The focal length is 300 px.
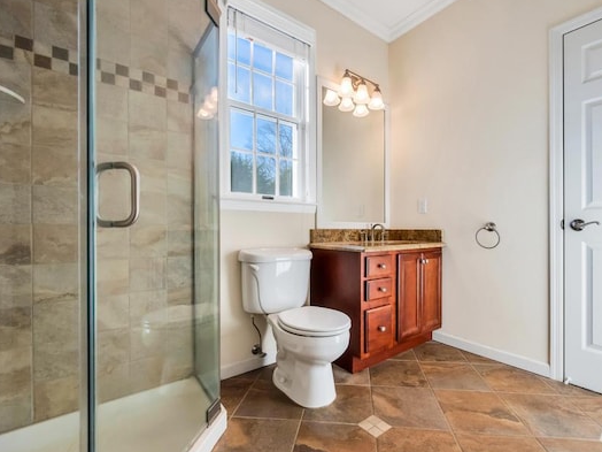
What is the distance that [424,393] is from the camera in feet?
5.21

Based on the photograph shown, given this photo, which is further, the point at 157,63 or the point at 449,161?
the point at 449,161

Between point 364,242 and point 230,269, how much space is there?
1.07 meters

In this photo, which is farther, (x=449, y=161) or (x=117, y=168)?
(x=449, y=161)

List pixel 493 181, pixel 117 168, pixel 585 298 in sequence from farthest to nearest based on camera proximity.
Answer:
pixel 493 181 > pixel 585 298 > pixel 117 168

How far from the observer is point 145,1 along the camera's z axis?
5.07 feet

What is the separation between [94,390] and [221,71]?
5.54 feet

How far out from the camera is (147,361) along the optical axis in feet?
5.12

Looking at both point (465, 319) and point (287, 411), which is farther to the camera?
point (465, 319)

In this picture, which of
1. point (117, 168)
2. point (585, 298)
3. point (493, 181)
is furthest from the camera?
point (493, 181)

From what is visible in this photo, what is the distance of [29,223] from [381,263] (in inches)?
68.8

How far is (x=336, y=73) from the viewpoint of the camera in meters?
2.36

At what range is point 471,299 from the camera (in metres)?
2.07

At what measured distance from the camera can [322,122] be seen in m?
2.28

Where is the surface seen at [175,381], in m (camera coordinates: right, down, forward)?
(-0.62, 0.78, 1.55)

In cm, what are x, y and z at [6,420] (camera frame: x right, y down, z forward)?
(-118, 79, 131)

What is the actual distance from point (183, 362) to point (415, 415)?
119 cm

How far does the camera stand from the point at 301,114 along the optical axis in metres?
2.23

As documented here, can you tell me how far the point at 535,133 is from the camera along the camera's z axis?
5.75ft

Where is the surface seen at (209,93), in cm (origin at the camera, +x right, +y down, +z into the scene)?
(-49, -72, 169)

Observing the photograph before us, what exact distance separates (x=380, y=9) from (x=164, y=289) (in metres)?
2.59

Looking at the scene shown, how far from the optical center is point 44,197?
4.51ft

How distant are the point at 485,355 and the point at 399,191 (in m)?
1.42
